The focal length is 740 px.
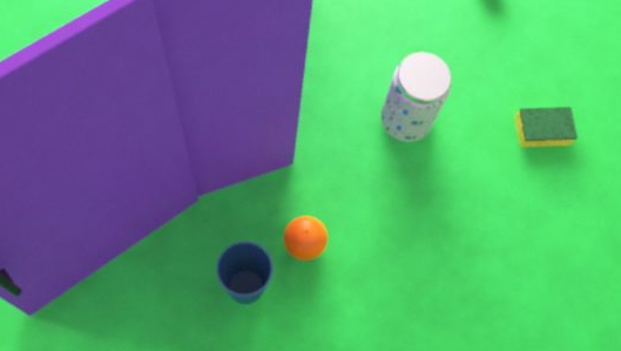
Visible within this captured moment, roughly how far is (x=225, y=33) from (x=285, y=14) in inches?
2.63

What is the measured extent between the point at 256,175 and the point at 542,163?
1.585 feet

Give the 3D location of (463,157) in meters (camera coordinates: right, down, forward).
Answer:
(0.256, -0.030, 1.241)

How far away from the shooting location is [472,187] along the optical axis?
4.012ft

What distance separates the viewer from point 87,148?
2.654ft

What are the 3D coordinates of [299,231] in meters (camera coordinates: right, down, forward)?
(-0.016, 0.085, 1.112)

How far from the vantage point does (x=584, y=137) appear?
127.0 centimetres

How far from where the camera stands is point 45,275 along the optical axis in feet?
3.324

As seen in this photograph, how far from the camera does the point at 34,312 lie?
1101 millimetres

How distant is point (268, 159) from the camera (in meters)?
1.153

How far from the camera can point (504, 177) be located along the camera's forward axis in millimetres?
1233

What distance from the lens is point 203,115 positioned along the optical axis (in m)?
0.933

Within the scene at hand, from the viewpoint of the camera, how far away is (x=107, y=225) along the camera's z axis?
101.8cm

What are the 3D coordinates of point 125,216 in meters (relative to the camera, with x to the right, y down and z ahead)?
(-0.256, 0.057, 1.032)

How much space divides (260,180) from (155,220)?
0.595 ft
